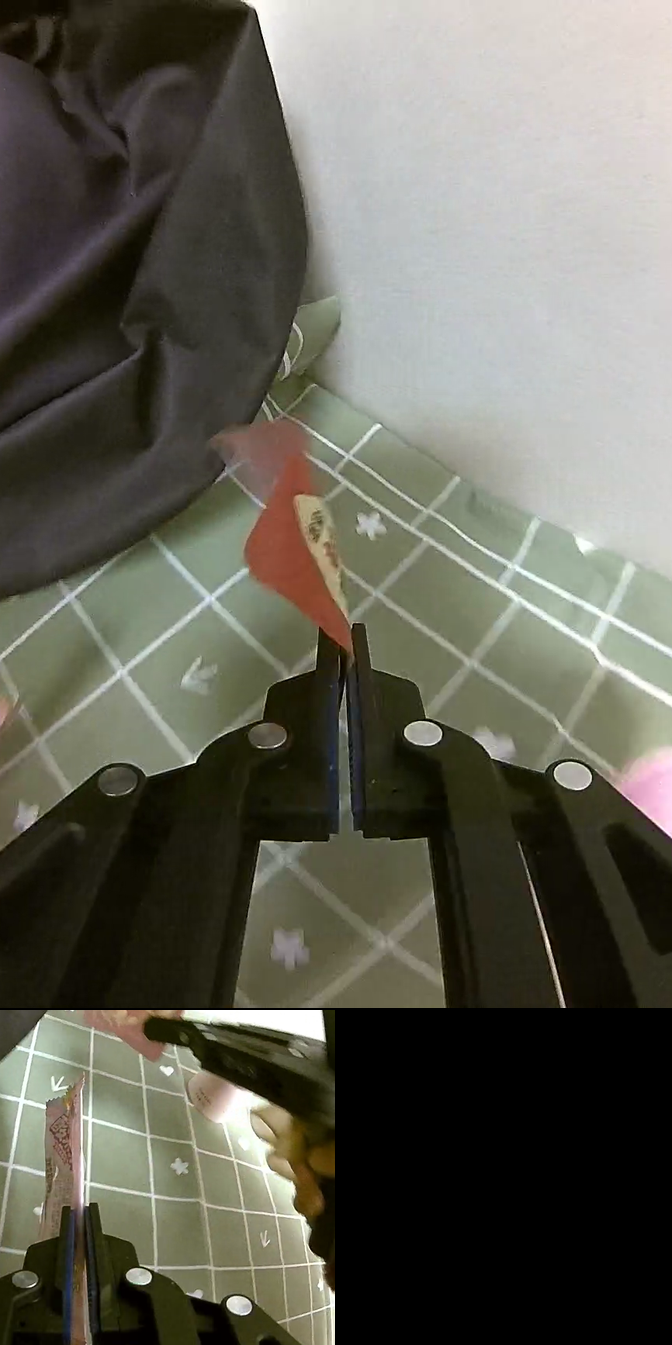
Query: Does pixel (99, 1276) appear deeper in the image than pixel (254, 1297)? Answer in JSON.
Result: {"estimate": false}
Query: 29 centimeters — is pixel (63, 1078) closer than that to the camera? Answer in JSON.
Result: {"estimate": true}
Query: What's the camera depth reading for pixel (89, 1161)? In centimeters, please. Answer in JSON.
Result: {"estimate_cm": 19.8}
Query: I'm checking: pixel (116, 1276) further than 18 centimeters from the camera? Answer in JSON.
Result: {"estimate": false}
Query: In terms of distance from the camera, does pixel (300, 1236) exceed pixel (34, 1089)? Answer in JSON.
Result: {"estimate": true}
